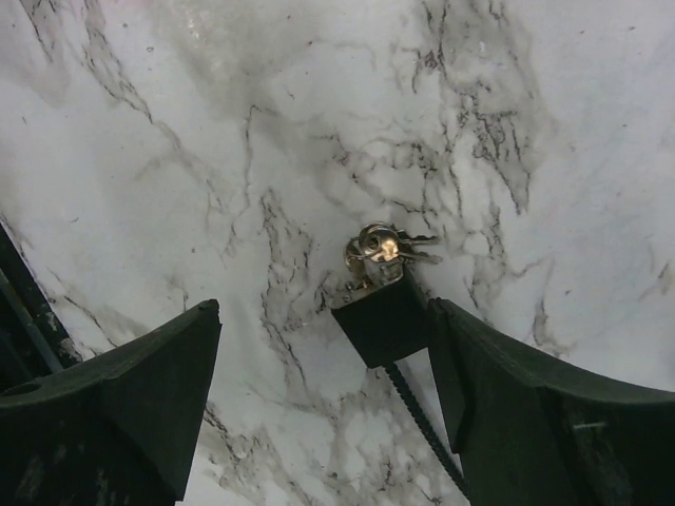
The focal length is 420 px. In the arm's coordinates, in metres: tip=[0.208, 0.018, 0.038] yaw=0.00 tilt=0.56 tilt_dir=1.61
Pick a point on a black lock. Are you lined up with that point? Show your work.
Black lock: at (382, 316)
Where the gripper would land: (328, 282)
Error right in the picture ≈ 0.021 m
Error up in the picture ≈ -0.007 m
Picture right, in the arm's axes = (cos(yaw), sin(yaw)) = (cos(0.00), sin(0.00)) = (1.000, 0.000)
Picture up, in the arm's axes = (-sin(yaw), cos(yaw)) = (0.000, 1.000)
Move = error right × picture right + error up × picture up = 0.021 × (1.000, 0.000) + (-0.007) × (0.000, 1.000) = (0.021, -0.007) m
New position = tip + move = (0.208, 0.018) + (0.021, -0.007) = (0.229, 0.011) m
Length of the move = √(0.021² + (-0.007)²) = 0.022 m
Lined up (within 0.02 m)? 0.022 ≥ 0.02, so no
